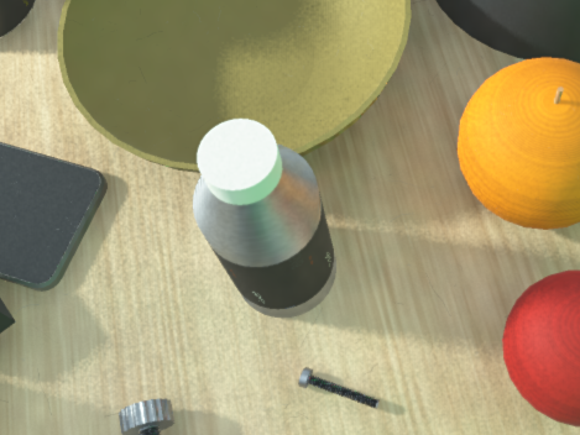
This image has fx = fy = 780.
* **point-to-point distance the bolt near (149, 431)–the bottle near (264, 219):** 126 millimeters
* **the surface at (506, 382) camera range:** 365 millimeters
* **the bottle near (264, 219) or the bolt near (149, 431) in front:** the bottle
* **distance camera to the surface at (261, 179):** 285 millimeters
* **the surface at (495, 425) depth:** 358 millimeters
